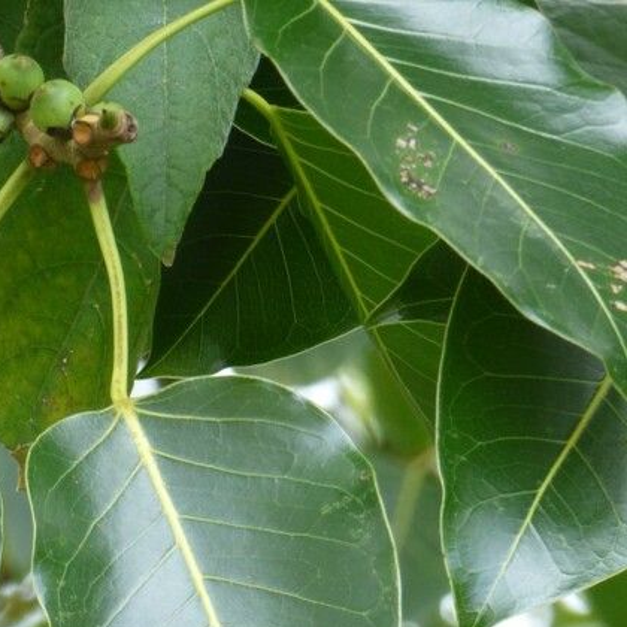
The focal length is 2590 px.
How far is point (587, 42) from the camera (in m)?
0.524
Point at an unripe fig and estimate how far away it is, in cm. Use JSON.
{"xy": [15, 81], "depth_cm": 45.5}
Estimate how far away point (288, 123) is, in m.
0.480
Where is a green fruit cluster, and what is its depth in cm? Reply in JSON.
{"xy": [20, 97], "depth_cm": 45.6}
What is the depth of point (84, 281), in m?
0.508
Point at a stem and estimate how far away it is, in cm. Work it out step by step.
Position in the image: (117, 294)
Opposite edges: (99, 181), (126, 402)
Apparent size = sqrt((126 - 99)**2 + (402 - 181)**2) = 223 px
True size ~ 4.0 cm
Distance from the camera = focal length * true size / apparent size = 2590 * 4.0 / 223 = 46.5 cm
